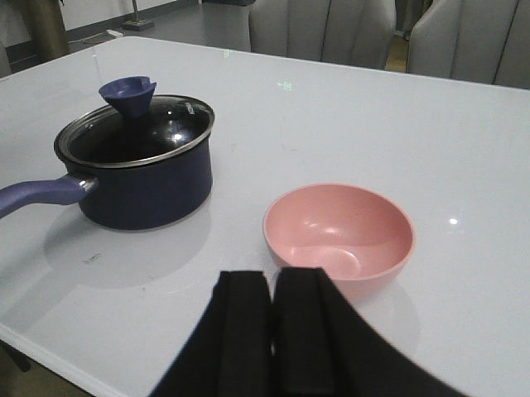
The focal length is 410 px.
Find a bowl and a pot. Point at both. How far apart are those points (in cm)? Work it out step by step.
Bowl: pixel (343, 229), depth ≈ 42.5 cm
Pot: pixel (114, 165), depth ≈ 40.1 cm
Gap across the image ≈ 23.8 cm
Depth gap = 42.5 - 40.1 = 2.4 cm
Straight-line distance = √(gap across the image² + depth gap²) = √(23.8² + 2.4²) = 23.9 cm
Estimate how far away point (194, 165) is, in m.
0.447
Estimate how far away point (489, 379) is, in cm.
30.9
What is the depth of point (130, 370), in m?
0.318
